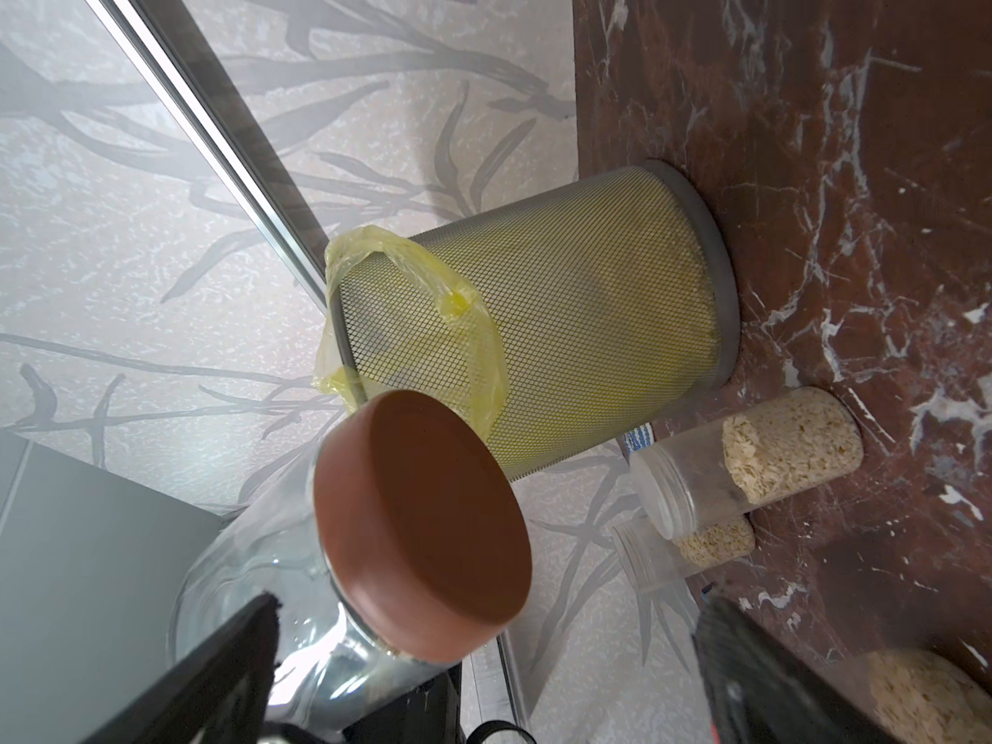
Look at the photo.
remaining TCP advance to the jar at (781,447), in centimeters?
In the gripper's forward direction, the gap from the tips to the jar at (781,447) measures 14.1 centimeters.
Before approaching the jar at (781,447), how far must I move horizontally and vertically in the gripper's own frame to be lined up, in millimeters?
Aligning the claw with the jar at (781,447) in the gripper's own frame takes 173 millimeters right and 57 millimeters down.
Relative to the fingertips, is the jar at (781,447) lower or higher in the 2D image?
The jar at (781,447) is higher in the 2D image.
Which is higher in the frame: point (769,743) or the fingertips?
The fingertips are higher in the frame.
